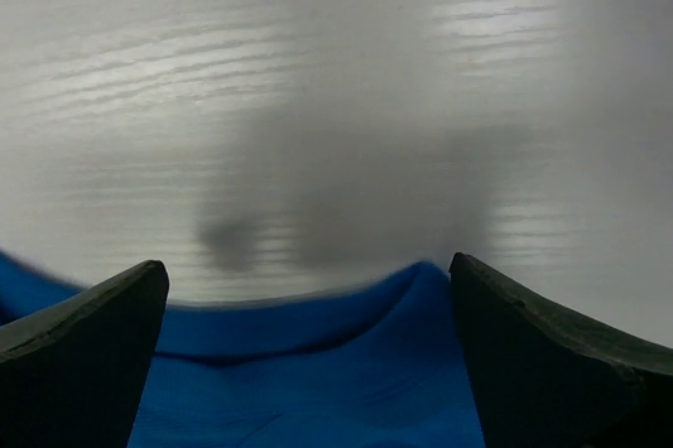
jaw tip to the blue cloth seen at <311, 403> distance:
2.3 inches
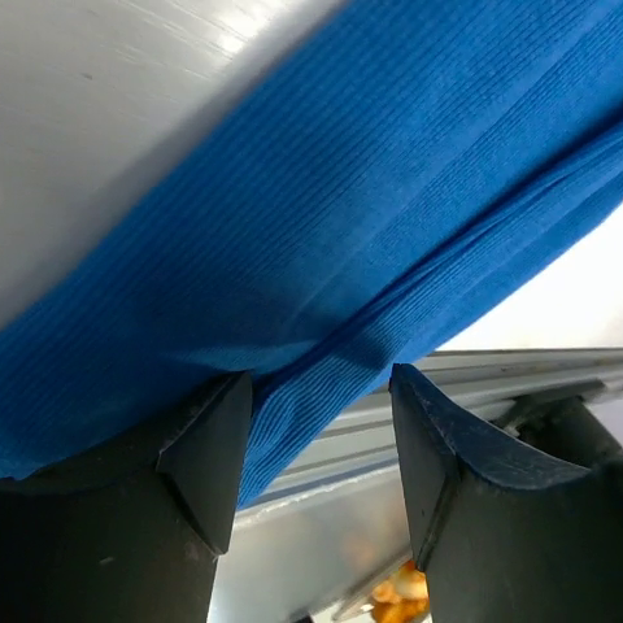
jaw tip to the blue fabric seen at <349, 207> distance:
2.2 inches
